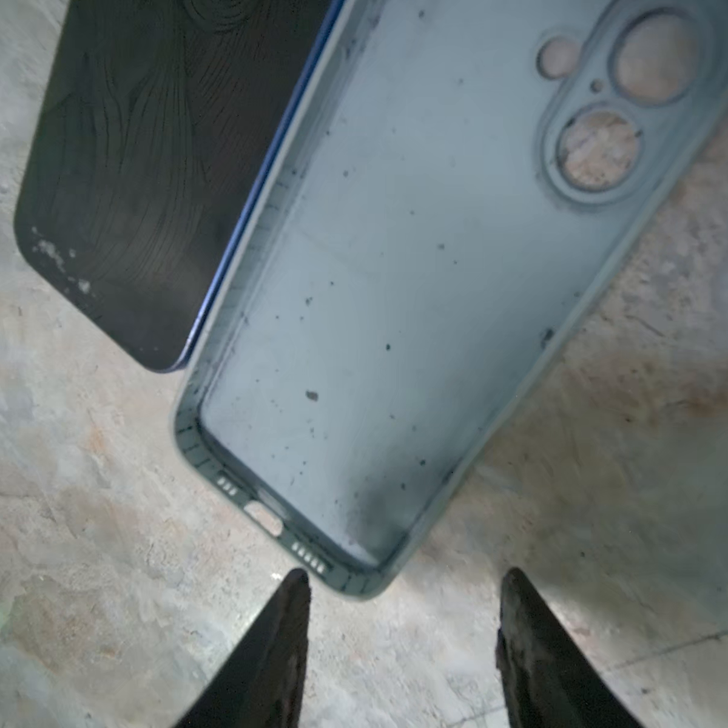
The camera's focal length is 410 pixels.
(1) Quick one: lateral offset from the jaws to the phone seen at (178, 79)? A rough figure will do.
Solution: 54 mm to the left
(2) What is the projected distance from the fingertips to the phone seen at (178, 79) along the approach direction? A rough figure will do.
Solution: 59 mm
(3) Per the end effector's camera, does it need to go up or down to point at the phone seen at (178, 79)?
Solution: up
